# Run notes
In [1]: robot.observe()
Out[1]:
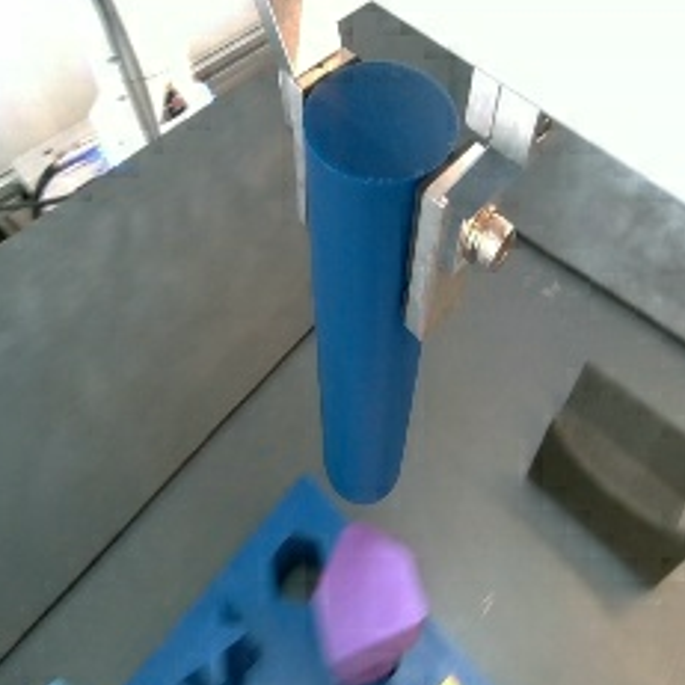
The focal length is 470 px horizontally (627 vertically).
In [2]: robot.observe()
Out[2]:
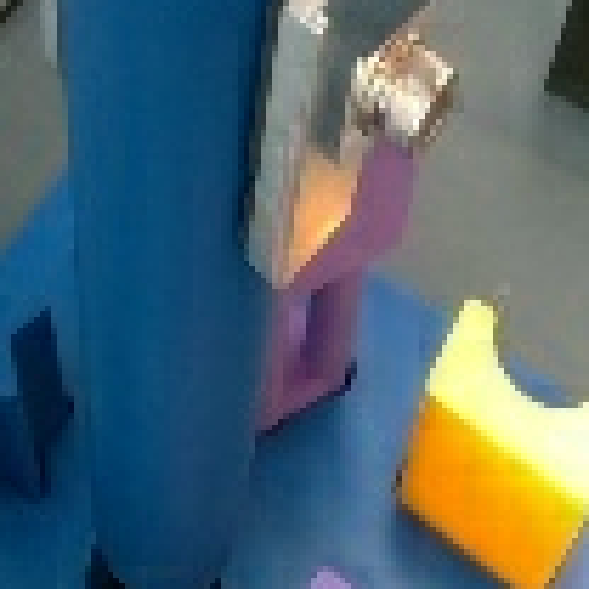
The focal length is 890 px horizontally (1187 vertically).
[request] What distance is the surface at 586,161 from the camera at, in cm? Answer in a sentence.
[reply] I'd say 44 cm.
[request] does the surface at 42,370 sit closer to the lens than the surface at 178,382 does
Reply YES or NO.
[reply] NO
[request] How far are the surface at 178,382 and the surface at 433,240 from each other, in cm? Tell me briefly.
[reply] Around 26 cm, point to point.
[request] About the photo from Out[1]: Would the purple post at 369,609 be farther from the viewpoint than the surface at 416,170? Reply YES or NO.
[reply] YES
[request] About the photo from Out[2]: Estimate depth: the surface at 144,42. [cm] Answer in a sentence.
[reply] That's 12 cm.
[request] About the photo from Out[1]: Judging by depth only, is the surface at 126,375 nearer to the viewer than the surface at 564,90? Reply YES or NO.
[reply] NO
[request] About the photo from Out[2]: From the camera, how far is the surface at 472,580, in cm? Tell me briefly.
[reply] Roughly 28 cm from the viewpoint.
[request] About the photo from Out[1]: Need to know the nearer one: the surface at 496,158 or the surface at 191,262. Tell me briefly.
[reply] The surface at 496,158, it seems.
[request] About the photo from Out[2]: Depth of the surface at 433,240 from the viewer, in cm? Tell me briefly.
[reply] 41 cm, roughly.
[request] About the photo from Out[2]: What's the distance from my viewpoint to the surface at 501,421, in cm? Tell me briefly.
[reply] Roughly 25 cm from the viewpoint.
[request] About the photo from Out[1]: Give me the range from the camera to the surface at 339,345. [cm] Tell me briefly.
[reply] Maybe 15 cm.
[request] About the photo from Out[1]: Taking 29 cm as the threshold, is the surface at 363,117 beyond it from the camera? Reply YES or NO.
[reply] NO
